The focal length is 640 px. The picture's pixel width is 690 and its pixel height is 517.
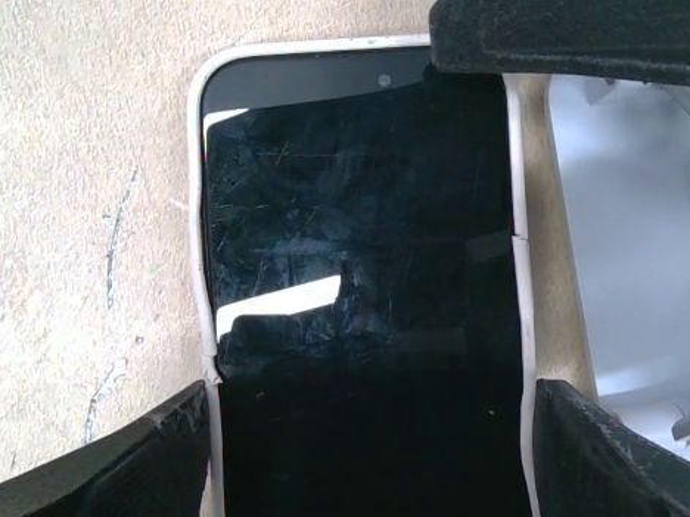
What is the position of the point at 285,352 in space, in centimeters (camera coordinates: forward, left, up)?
(14.4, 1.3, -2.1)

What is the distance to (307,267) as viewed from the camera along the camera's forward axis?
145 mm

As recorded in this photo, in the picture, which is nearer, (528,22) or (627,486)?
(627,486)

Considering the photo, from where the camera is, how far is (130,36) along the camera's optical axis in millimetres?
157

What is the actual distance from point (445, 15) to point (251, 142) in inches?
2.06

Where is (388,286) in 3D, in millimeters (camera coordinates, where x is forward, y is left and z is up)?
(145, -10, -6)

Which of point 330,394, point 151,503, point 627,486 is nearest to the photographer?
point 627,486

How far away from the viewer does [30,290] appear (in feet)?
0.502

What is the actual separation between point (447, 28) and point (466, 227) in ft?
0.146

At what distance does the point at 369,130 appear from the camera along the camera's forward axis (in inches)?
5.76

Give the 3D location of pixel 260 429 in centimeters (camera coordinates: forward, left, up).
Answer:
(14.3, 1.9, -3.8)

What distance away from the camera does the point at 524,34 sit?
113mm

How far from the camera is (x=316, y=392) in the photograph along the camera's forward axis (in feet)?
0.471

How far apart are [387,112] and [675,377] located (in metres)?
0.103

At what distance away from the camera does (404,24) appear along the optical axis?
6.31 inches

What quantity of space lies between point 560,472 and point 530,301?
0.133ft

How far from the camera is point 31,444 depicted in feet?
0.497

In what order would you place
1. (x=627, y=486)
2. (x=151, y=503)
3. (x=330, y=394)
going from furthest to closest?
1. (x=330, y=394)
2. (x=151, y=503)
3. (x=627, y=486)

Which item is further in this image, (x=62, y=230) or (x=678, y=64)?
(x=62, y=230)

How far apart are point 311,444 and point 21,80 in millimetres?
106

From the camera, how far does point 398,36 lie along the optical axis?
0.487 feet

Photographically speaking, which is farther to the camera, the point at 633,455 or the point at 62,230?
the point at 62,230
